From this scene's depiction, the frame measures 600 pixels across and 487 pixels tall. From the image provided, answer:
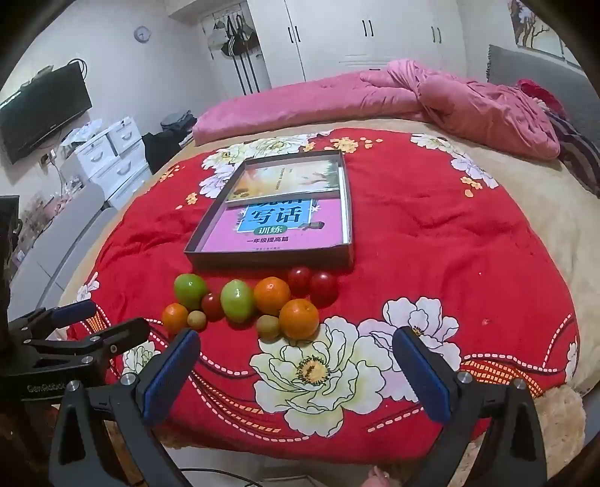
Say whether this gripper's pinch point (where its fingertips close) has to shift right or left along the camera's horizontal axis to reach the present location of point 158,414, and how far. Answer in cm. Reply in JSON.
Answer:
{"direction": "left", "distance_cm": 5.2}

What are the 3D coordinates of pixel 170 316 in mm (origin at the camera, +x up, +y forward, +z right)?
(-65, 241, -154)

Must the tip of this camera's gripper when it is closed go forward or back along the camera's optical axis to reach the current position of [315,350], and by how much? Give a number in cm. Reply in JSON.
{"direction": "forward", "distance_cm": 8.1}

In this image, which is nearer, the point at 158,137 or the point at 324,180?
the point at 324,180

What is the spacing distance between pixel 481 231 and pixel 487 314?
13.8 cm

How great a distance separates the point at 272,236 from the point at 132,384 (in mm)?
282

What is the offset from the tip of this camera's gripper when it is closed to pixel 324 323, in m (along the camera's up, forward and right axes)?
(-0.026, 0.100, 0.026)

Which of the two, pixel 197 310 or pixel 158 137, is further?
pixel 158 137

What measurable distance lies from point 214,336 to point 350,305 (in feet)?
0.514

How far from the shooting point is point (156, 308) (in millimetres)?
279

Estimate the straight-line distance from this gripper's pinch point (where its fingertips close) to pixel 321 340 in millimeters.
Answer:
99

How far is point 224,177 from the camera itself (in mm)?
501

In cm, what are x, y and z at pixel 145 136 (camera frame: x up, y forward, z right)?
(98.0, 130.3, -118.6)

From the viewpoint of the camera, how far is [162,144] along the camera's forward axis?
137.3cm

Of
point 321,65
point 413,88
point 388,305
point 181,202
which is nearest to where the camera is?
point 388,305

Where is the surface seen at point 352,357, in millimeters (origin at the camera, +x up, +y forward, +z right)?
(-88, 195, 50)

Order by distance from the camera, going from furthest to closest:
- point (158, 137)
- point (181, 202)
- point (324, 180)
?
point (158, 137) > point (181, 202) > point (324, 180)

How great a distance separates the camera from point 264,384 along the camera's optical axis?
198 millimetres

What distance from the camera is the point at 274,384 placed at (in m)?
0.196

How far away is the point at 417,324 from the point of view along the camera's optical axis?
0.644 feet

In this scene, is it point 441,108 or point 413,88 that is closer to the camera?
point 441,108

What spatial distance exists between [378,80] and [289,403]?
4.258 ft

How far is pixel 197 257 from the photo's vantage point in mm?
294

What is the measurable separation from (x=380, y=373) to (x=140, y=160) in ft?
5.943

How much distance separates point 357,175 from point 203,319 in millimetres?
356

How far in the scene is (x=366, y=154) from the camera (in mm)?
447

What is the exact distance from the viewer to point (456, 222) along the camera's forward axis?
27.5 cm
